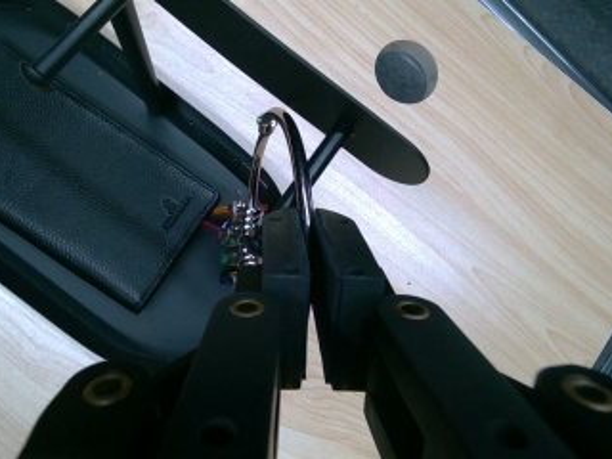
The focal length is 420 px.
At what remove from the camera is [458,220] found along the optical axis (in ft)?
1.059

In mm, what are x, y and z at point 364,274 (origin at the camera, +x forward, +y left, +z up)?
(81, -11, -9)

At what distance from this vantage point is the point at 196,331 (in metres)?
0.276

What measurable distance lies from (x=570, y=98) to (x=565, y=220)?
0.325ft

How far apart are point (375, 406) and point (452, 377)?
0.88 inches

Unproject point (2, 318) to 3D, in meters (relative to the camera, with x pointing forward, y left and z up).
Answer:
(0.252, 0.196, -0.058)

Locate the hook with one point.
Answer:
[326, 155]

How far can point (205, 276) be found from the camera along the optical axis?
0.915 feet

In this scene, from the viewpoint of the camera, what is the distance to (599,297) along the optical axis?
0.344 meters

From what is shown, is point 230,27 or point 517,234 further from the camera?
point 517,234

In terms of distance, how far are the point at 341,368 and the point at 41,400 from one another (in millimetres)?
261

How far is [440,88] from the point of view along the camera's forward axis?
0.327 metres

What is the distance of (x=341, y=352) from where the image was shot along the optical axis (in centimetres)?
8.2

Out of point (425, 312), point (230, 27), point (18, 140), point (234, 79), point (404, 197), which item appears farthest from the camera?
point (404, 197)

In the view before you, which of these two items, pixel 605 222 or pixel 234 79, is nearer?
pixel 234 79

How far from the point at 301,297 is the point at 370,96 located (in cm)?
26.4

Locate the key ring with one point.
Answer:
(282, 167)

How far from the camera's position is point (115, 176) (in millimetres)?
253

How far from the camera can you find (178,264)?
0.905 ft
